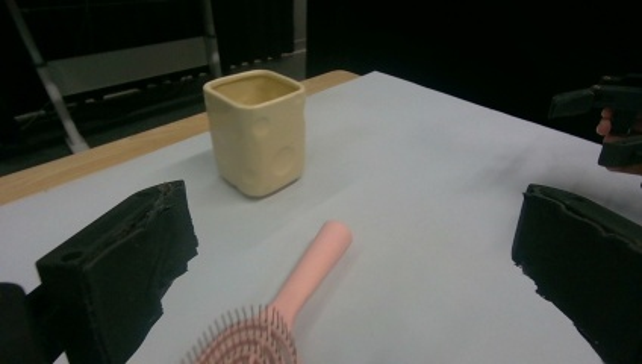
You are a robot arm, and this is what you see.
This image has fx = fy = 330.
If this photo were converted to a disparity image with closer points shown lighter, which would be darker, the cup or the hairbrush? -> The cup.
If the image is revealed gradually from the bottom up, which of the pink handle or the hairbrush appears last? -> The pink handle.
